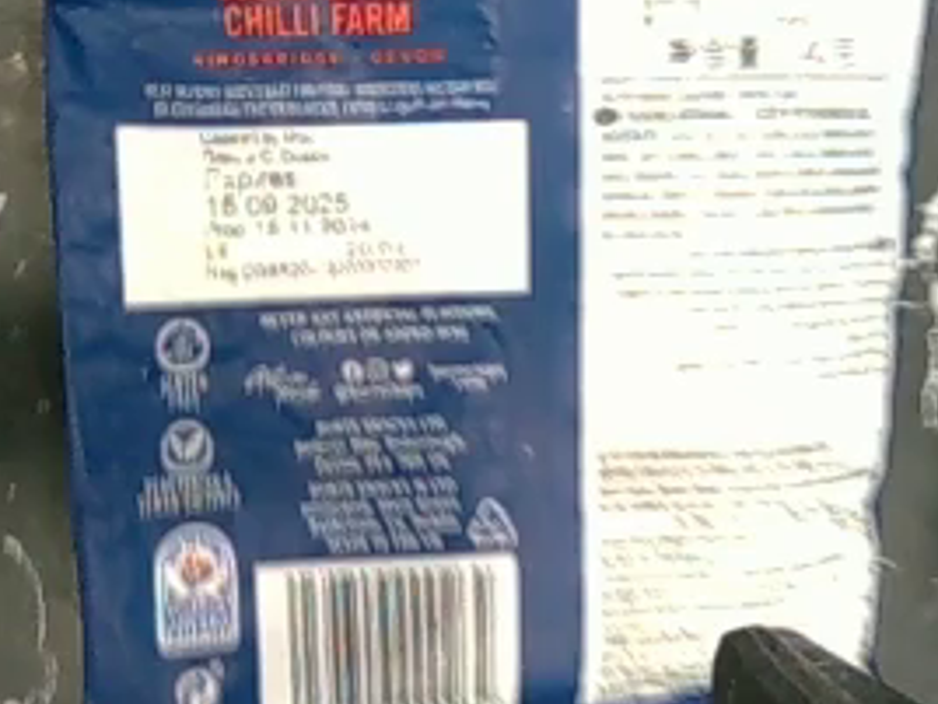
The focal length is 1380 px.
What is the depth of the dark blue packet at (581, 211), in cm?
20.6
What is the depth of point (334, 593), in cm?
21.2
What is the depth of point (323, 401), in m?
0.205
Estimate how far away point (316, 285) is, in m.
0.202
